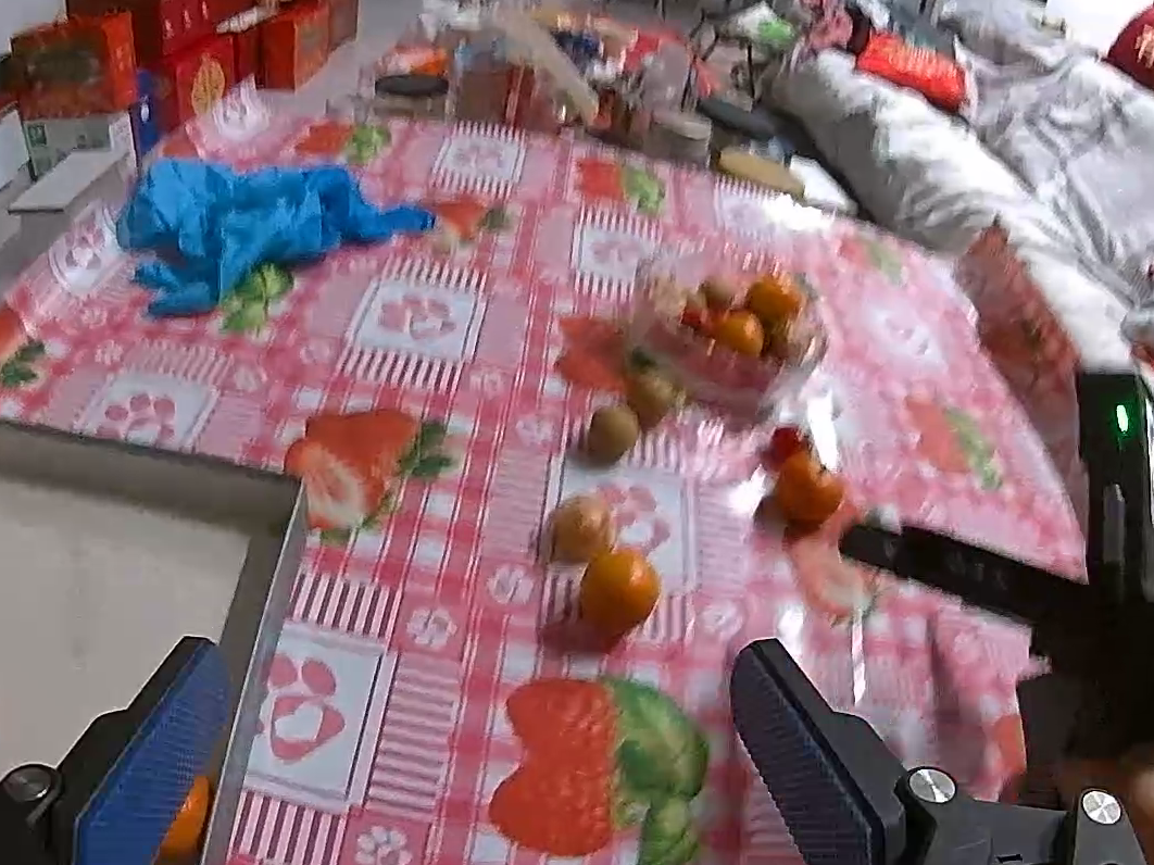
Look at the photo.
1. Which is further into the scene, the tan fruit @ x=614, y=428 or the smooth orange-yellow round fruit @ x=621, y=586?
tan fruit
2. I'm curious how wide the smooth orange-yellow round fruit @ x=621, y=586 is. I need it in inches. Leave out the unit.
1.4
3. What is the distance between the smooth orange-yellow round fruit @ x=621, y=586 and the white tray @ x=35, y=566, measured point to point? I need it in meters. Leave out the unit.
0.262
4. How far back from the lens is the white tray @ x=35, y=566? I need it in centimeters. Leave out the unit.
25.9
